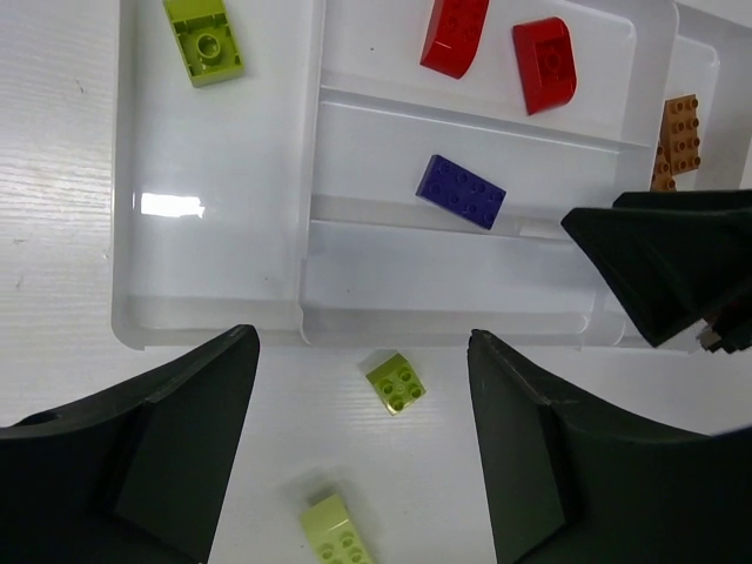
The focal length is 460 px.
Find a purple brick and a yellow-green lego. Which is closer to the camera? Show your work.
Purple brick: pixel (450, 187), depth ≈ 32.9 cm
Yellow-green lego: pixel (200, 22), depth ≈ 25.7 cm
Comparison: 25.7 < 32.9
Closer: yellow-green lego
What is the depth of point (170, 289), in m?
0.295
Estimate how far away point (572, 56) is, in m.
0.327
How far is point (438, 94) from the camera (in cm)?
32.5
